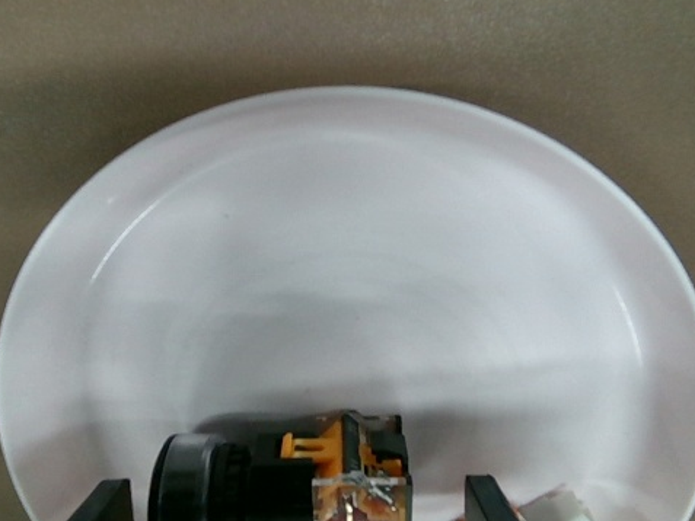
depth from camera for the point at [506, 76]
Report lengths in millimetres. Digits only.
133
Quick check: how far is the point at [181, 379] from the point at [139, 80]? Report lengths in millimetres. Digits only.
81
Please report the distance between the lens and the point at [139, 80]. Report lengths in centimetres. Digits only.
13.6
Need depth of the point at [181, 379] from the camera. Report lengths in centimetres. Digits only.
15.9
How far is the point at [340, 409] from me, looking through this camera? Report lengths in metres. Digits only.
0.162
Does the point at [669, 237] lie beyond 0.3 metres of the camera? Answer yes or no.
No
